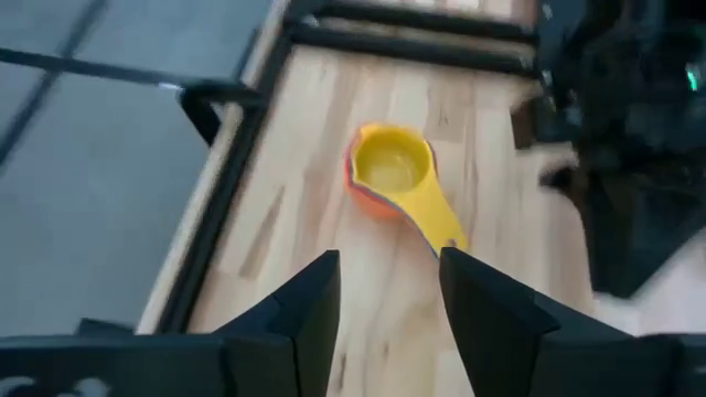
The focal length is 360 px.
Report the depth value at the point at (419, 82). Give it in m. The depth of the point at (419, 82) is 0.436 m.
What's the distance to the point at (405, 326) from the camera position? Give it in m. The distance from the camera to the point at (405, 326) is 0.327 m.
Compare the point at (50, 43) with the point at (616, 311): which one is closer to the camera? Of the point at (50, 43) and the point at (616, 311), the shallower in depth is the point at (616, 311).
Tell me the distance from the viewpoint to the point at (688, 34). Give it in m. Looking through the camera, the point at (688, 34) is about 0.185 m away.
